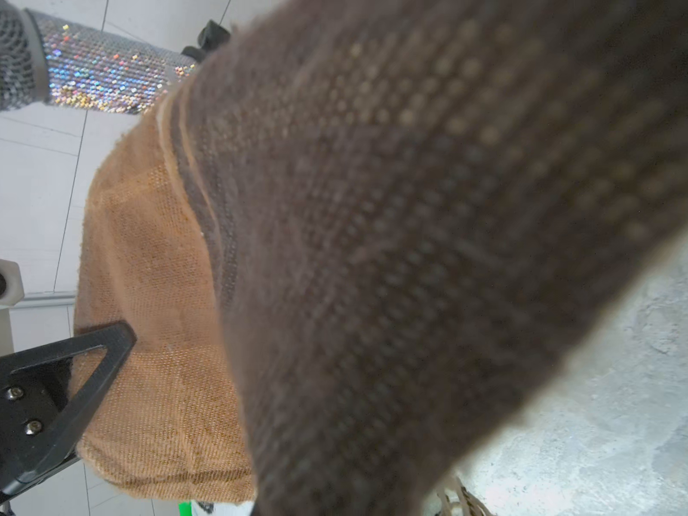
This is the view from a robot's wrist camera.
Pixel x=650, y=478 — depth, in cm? Pixel x=650, y=478 sits about 21.1 cm away.
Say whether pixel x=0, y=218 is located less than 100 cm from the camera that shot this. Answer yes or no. Yes
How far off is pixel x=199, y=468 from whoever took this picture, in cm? Approximately 14.4 cm.
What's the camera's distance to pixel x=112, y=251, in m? Estimated at 0.142 m.
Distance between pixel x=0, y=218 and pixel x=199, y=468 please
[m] They're about 0.626 m apart.
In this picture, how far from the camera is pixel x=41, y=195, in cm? About 44.5 cm.
